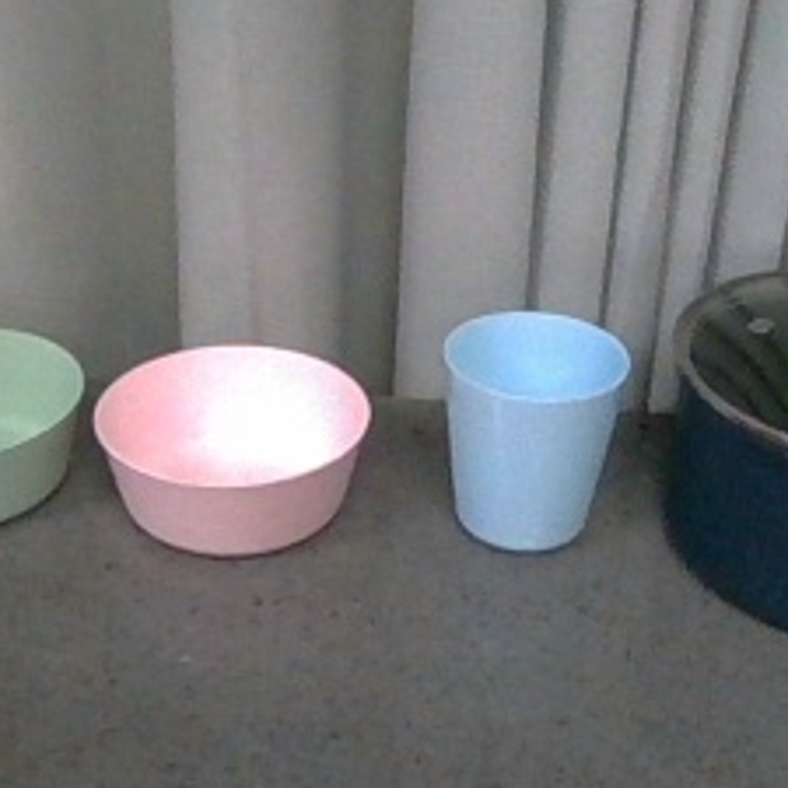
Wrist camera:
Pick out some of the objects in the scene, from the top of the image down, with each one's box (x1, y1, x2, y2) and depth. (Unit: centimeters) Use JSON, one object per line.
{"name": "light blue cup", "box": [445, 312, 630, 553], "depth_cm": 53.3}
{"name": "pink bowl", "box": [95, 347, 371, 557], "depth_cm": 63.6}

